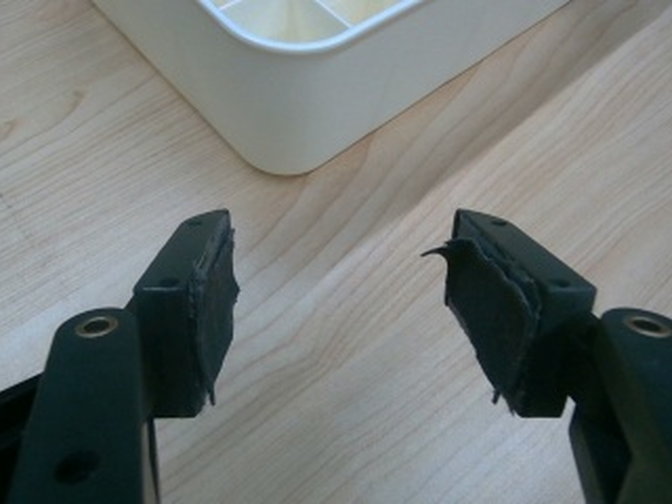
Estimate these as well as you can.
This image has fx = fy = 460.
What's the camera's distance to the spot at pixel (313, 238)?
7.7 inches
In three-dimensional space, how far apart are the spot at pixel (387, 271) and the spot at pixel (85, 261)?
4.9 inches
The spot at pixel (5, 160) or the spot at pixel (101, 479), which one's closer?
The spot at pixel (101, 479)
